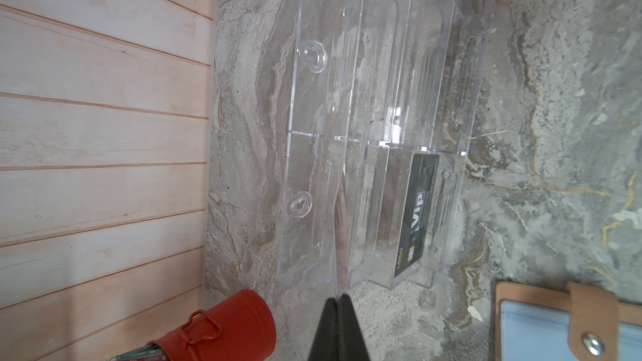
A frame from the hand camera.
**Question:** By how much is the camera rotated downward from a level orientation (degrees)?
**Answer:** 55

